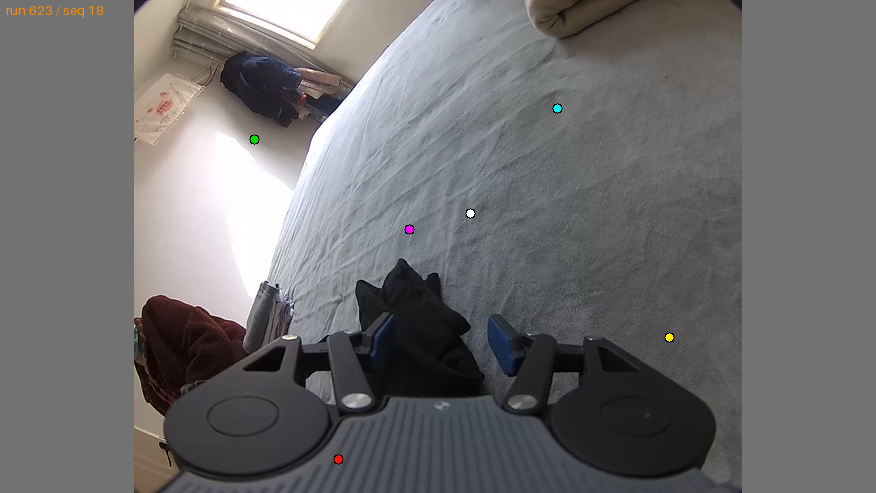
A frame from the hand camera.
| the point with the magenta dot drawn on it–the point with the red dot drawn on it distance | 30.0 centimetres. |
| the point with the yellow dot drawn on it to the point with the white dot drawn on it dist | 19.4 centimetres. |
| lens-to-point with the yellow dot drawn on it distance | 10.2 centimetres. |
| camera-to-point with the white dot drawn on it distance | 25.7 centimetres. |
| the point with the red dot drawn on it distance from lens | 3.8 centimetres. |
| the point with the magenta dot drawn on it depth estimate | 33.1 centimetres. |
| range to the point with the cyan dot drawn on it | 21.3 centimetres. |
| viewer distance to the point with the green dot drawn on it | 200.1 centimetres. |
